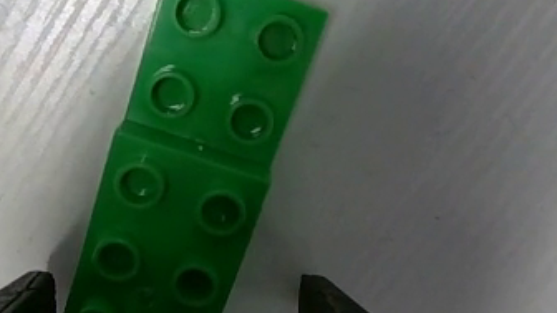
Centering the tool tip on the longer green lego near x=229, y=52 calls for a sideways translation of 0.01 meters right.
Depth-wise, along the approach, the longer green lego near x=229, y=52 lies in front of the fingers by 0.02 meters.
